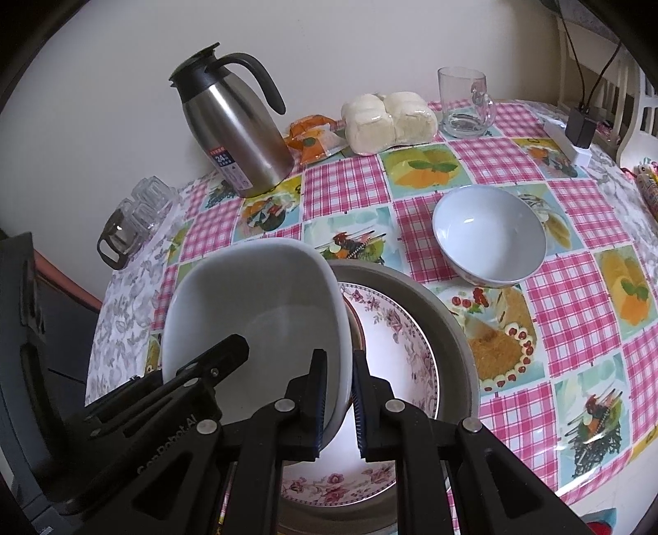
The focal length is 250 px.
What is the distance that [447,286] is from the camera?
0.787ft

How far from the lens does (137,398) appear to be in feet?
0.36

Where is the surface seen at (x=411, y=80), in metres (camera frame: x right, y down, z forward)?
(0.168, -0.453, 0.386)

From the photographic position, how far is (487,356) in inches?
7.79

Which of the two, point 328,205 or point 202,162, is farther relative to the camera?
point 202,162

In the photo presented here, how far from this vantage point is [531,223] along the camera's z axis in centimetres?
18.8

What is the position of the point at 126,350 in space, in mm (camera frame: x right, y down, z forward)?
(-406, 118, 363)

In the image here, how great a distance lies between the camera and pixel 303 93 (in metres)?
0.42

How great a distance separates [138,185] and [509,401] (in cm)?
87.7

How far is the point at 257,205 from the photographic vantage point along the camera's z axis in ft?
1.31

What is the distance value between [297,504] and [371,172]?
1.318 ft

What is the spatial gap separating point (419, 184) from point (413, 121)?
4.37 inches

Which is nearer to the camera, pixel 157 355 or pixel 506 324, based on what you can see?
pixel 506 324

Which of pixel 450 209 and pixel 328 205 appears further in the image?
pixel 328 205

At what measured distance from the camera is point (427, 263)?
25.8cm

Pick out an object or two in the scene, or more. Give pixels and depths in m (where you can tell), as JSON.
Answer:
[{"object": "glass mug", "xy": [464, 103]}, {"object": "round white bowl", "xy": [489, 236], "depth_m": 0.229}, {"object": "floral plate", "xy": [394, 341], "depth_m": 0.195}]

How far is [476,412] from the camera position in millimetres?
130

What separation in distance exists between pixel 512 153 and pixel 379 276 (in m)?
0.34
